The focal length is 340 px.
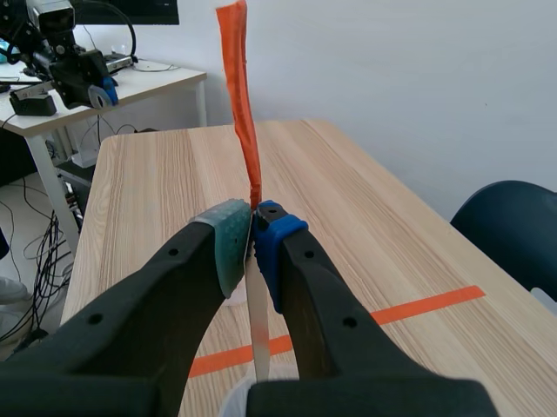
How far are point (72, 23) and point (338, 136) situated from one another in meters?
0.62

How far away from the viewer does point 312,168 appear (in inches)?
29.09

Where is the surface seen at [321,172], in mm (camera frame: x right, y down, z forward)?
(79, -73, 725)

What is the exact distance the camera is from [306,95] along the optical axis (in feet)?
3.67

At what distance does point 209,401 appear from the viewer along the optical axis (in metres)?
0.34

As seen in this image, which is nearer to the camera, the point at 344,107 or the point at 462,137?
the point at 462,137

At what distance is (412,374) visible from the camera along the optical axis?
0.06 m

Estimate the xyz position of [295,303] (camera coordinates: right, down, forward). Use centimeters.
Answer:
(0.3, 2.5, 8.7)

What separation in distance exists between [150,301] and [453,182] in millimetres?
1064

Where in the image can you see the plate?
[255, 335]

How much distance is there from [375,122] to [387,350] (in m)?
1.05

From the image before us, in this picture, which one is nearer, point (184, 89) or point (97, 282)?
point (97, 282)

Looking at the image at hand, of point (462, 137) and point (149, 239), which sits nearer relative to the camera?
point (149, 239)

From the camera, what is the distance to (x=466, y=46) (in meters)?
0.81

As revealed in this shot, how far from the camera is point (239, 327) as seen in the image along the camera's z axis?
0.41 meters

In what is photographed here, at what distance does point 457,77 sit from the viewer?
852 millimetres

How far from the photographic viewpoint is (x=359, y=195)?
2.143ft

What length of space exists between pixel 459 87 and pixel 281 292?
94.1 cm
